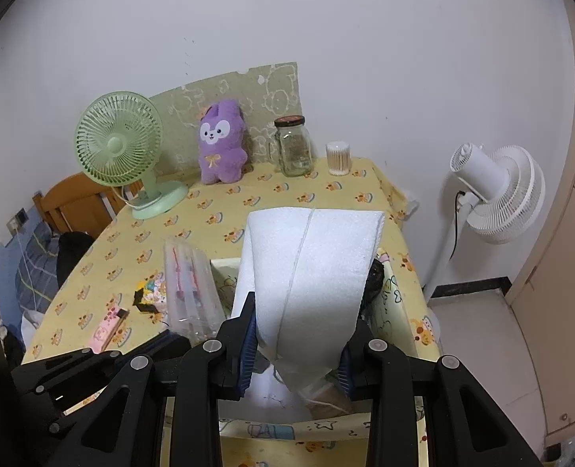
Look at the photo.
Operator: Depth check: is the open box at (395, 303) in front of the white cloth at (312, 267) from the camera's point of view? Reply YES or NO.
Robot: NO
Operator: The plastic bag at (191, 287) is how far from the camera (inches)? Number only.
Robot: 6.7
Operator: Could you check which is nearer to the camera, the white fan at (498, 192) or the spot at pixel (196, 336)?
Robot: spot at pixel (196, 336)
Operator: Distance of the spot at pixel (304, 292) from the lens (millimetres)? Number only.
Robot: 86
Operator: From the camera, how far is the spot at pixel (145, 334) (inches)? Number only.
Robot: 11.0
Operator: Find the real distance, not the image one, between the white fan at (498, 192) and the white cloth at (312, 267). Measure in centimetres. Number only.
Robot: 63.4
